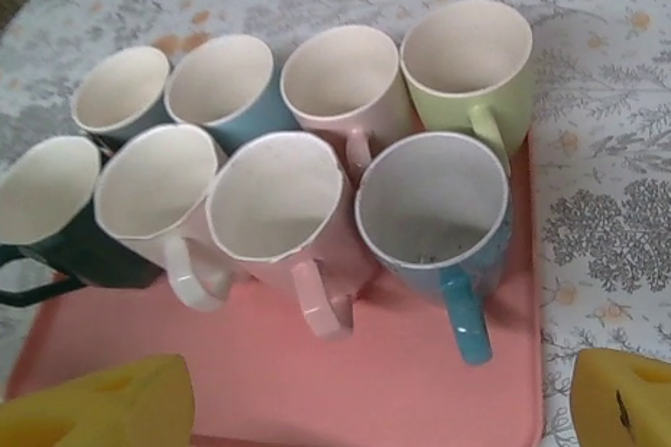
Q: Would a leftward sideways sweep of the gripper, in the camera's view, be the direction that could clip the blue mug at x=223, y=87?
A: Yes.
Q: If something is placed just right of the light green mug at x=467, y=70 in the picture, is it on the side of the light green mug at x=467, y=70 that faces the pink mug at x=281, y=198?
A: No.
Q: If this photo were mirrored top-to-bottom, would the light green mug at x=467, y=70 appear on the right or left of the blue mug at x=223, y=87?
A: Right.
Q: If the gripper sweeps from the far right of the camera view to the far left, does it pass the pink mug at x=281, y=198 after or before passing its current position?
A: After.
